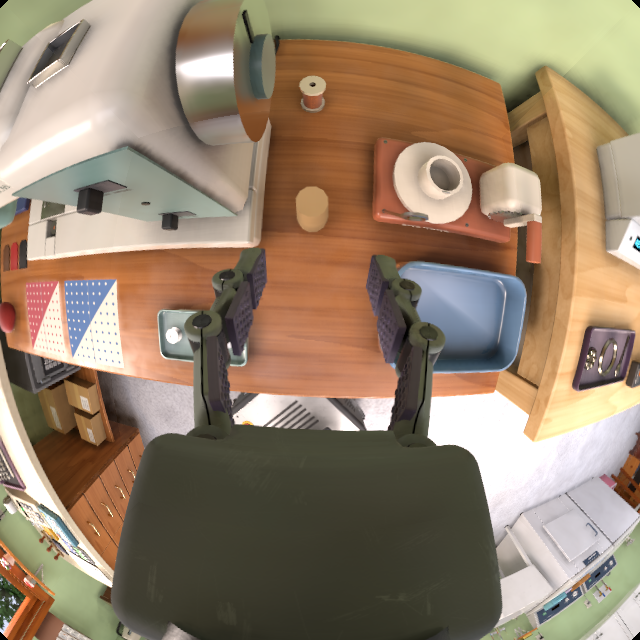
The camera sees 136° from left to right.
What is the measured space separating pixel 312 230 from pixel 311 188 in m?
0.078

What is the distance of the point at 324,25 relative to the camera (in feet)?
0.762

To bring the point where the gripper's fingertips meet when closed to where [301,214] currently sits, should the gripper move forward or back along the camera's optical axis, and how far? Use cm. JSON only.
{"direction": "forward", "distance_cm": 9.6}

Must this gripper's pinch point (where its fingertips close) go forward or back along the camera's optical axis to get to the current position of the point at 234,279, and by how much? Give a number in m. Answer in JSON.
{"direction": "back", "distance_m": 0.023}

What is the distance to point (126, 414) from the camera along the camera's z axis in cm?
119.2

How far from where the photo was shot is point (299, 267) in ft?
1.060

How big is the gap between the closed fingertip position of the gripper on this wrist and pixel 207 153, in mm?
99

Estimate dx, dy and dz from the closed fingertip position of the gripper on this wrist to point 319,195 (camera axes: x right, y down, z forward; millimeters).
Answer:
(1, -94, 89)

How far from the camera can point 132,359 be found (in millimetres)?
342

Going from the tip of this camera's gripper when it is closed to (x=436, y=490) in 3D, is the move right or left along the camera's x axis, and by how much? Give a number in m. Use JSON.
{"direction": "right", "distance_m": 0.024}

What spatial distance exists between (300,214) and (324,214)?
2.3 cm

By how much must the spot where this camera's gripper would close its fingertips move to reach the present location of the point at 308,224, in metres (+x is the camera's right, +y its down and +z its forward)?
(-0.010, -0.079, 0.126)

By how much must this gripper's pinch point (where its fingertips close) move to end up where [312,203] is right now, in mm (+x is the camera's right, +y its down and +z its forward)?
(-5, -86, 90)

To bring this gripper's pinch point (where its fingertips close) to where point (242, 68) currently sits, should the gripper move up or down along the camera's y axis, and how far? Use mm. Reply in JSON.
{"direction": "up", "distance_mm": 89}

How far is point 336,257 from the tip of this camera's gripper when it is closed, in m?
0.193

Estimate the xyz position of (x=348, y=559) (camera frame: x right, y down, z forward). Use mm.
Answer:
(5, 40, 32)

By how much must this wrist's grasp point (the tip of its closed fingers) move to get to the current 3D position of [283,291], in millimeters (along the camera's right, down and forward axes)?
(-43, -16, 190)

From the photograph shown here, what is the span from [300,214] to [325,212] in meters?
0.024

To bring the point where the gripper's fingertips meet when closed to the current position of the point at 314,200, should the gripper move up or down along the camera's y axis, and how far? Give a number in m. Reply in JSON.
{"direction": "up", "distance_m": 0.089}

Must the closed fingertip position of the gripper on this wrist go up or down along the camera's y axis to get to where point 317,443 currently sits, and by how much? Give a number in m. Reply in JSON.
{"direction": "down", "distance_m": 0.046}
